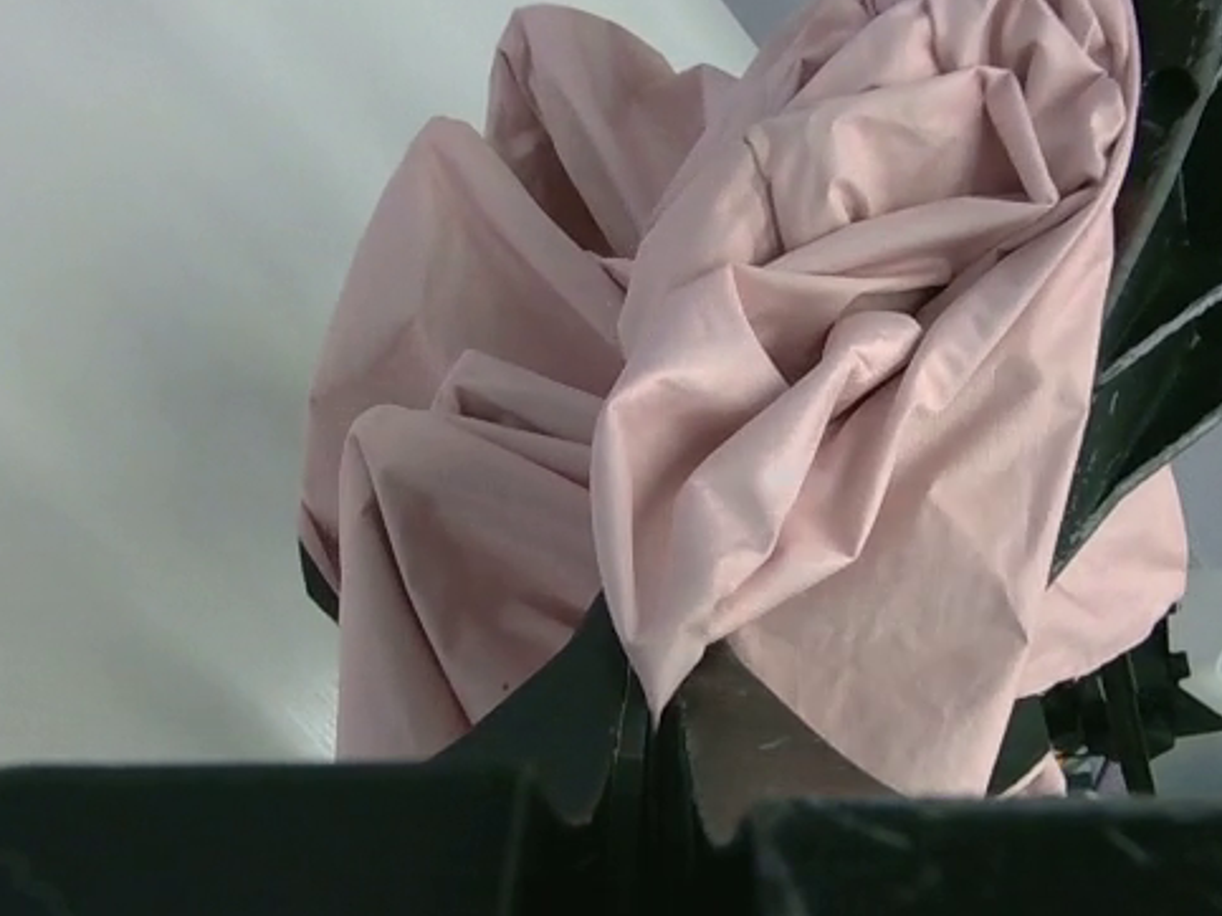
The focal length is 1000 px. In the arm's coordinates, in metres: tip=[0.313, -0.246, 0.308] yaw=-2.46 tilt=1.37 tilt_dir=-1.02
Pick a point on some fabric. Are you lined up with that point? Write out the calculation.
Fabric: pixel (724, 355)
Spot straight below the gripper: (644, 596)
Error right in the picture ~ -0.009 m (measured in the arm's xy plane; from this camera angle, the point appears right of the landing spot)
Error up in the picture ~ 0.022 m
Picture right, in the arm's axes = (cos(yaw), sin(yaw)) = (cos(-2.46), sin(-2.46)) = (-0.777, -0.630)
Picture up, in the arm's axes = (-sin(yaw), cos(yaw)) = (0.630, -0.777)
Move = error right * picture right + error up * picture up = -0.009 * (-0.777, -0.630) + 0.022 * (0.630, -0.777) = (0.021, -0.011) m
New position = tip + move = (0.313, -0.246) + (0.021, -0.011) = (0.334, -0.257) m
Distance to move = sqrt(0.021**2 + (-0.011)**2) = 0.024 m
Lined up (within 0.02 m)? 0.024 >= 0.02, so no
